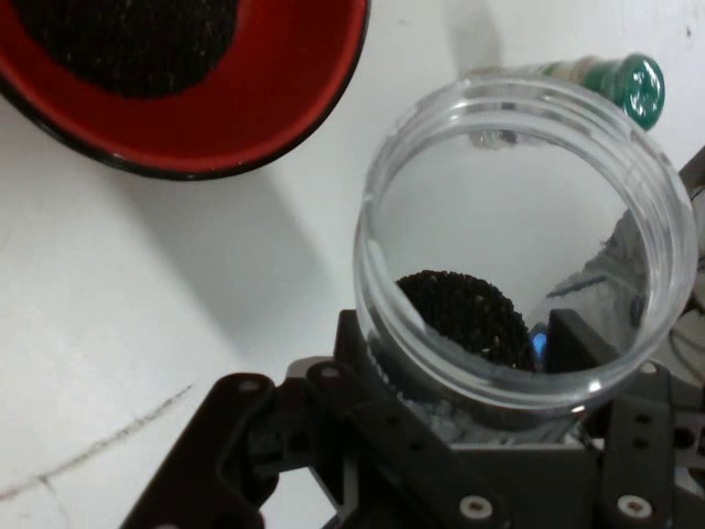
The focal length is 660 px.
How much distance separates the camera from the surface at (538, 481)?
1: 10.8 centimetres 2: 4.9 centimetres 3: 23.7 centimetres 4: 51.9 centimetres
-> 1
Depth estimate for the surface at (294, 357), please.
1: 35.4 centimetres 2: 19.4 centimetres
-> 1
Assess if the surface at (376, 71) is at a larger distance from the camera than the surface at (72, 324).
1: Yes 2: No
-> 1
What's the depth of the surface at (137, 369) in this frame?
1: 16.9 centimetres 2: 30.9 centimetres 3: 9.2 centimetres 4: 5.0 centimetres
-> 2
In this picture, how far from the camera is the surface at (84, 342)?
1: 29.5 centimetres 2: 42.6 centimetres
-> 1
I'm wondering how far the surface at (294, 357) is from the surface at (137, 369).
1: 3.9 centimetres 2: 16.9 centimetres 3: 35.1 centimetres 4: 8.2 centimetres
-> 4
Checking: how far is the surface at (51, 288) from my camera right now?
1: 18.0 centimetres 2: 28.3 centimetres
-> 2
